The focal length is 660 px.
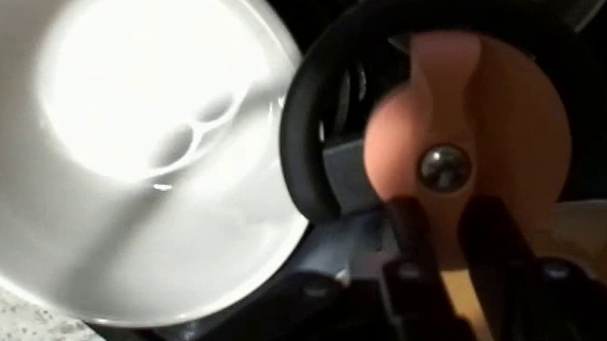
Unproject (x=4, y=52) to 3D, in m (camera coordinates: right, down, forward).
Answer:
(-0.121, -0.048, 0.272)

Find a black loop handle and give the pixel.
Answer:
[303, 134]

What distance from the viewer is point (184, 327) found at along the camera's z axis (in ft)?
1.190

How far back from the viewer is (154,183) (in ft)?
1.030

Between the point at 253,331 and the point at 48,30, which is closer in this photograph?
the point at 253,331

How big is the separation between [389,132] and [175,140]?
6.57 inches

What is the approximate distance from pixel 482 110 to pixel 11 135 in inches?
8.19

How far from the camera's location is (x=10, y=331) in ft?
1.441

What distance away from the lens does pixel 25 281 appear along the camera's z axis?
10.35 inches

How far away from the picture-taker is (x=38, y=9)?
27.2 centimetres

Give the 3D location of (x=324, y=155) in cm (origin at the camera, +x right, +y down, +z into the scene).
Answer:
(0.6, -0.4, 18.2)

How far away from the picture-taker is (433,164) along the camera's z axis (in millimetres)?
159

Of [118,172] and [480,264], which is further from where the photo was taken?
[118,172]

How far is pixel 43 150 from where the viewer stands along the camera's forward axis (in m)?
0.297

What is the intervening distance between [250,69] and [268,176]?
4.8cm

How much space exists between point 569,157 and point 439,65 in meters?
0.042

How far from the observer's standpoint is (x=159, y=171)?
1.030 feet
